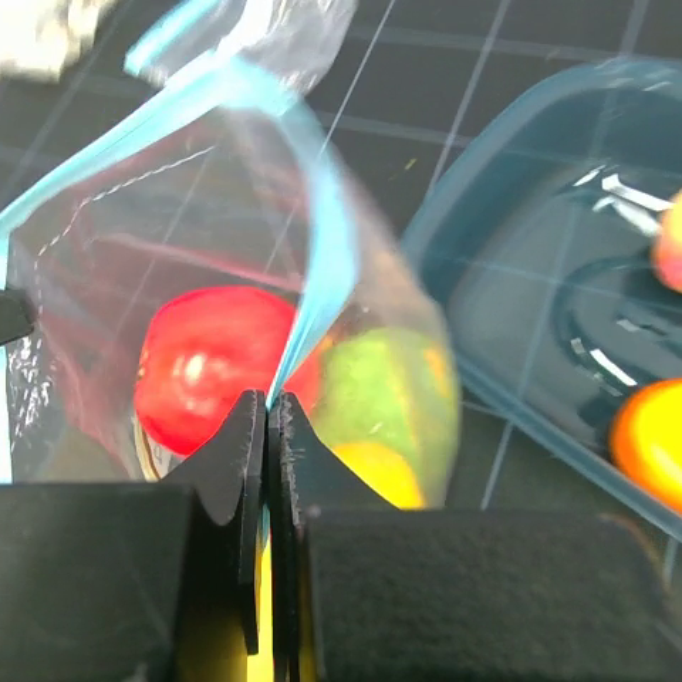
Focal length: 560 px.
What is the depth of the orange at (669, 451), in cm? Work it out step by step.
Physical span ≈ 6.8 cm
Opposite edges: (669, 380), (669, 505)
Span in pixels = 505 − 380 = 125 px
Depth = focal length × physical span / span in pixels = 560 × 6.8 / 125 = 30.5 cm
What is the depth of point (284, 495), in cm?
8.2
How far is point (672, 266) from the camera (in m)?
0.338
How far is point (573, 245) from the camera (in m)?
0.403
